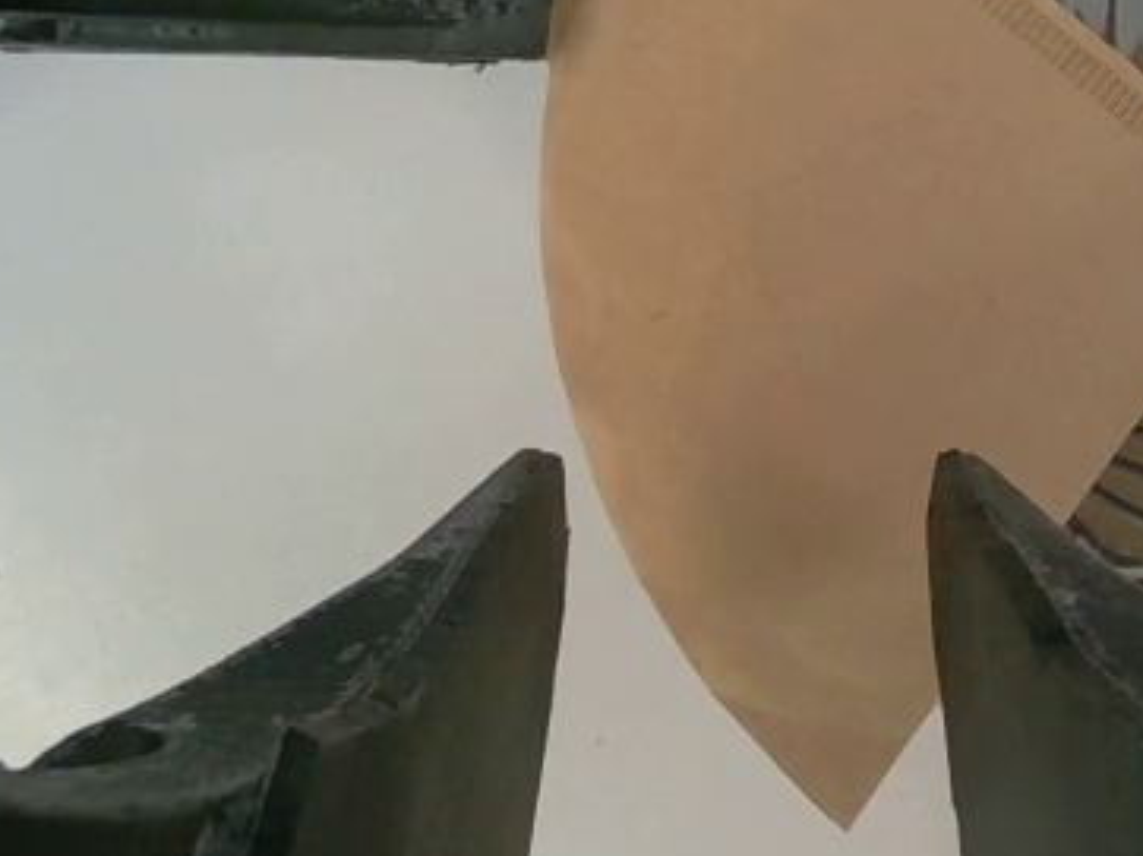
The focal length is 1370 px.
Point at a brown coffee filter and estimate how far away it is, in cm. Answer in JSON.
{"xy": [904, 229], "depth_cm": 19.4}
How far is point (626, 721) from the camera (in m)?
0.34
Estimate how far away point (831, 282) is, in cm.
19.3
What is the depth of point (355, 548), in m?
0.34
